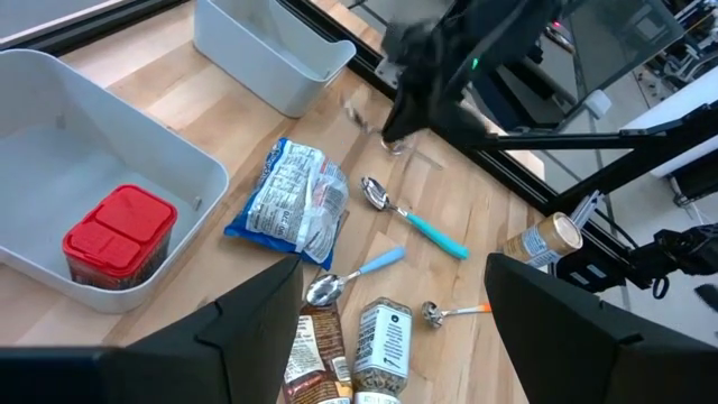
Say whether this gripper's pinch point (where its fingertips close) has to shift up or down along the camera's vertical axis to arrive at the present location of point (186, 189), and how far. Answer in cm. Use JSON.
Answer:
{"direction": "up", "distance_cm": 3.5}

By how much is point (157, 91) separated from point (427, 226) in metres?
0.386

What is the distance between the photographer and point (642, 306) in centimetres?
237.1

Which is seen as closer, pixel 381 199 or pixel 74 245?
pixel 74 245

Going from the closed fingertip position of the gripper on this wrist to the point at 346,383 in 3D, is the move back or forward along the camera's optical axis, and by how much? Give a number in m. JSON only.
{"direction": "forward", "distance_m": 0.223}

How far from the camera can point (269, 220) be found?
0.369 m

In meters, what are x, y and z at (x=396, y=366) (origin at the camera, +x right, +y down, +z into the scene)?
(0.033, 0.156, 0.350)

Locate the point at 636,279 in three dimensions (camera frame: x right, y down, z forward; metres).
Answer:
(0.582, 0.158, 0.762)

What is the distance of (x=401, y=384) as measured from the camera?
0.344 metres

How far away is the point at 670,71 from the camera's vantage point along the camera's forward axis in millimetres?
4478

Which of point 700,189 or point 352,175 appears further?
point 700,189

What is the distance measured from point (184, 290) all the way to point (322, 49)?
42.5cm

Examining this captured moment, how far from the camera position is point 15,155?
314mm

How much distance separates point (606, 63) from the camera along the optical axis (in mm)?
1703

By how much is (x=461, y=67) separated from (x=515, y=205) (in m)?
0.414

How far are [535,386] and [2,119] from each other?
0.421 m

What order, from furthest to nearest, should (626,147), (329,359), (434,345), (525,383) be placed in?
(626,147) > (434,345) > (329,359) > (525,383)

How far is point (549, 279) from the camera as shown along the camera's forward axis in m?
0.086

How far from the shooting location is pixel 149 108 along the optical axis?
41.0cm

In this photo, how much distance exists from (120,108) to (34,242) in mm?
129

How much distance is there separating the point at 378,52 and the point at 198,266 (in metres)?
0.548

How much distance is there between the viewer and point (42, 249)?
292mm

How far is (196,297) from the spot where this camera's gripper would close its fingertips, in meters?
0.285

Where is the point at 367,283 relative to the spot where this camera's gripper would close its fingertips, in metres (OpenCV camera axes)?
(-0.004, 0.074, 0.326)

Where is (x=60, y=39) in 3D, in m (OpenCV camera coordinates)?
(-0.318, -0.174, 0.378)

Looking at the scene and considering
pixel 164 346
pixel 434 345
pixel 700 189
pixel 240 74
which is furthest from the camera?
pixel 700 189

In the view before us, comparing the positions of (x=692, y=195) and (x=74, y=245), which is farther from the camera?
(x=692, y=195)
